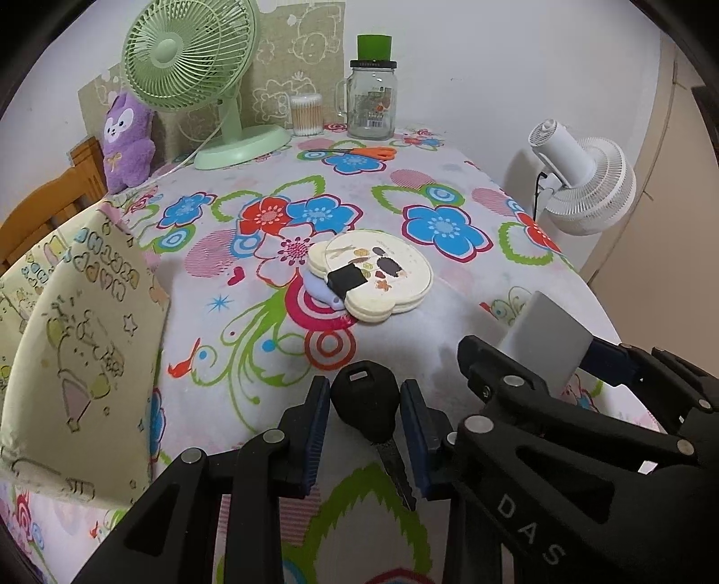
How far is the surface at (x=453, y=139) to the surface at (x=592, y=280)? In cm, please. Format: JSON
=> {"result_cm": 92.1}
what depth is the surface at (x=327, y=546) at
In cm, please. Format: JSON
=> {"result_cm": 9.1}
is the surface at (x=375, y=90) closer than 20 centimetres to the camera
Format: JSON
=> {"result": false}
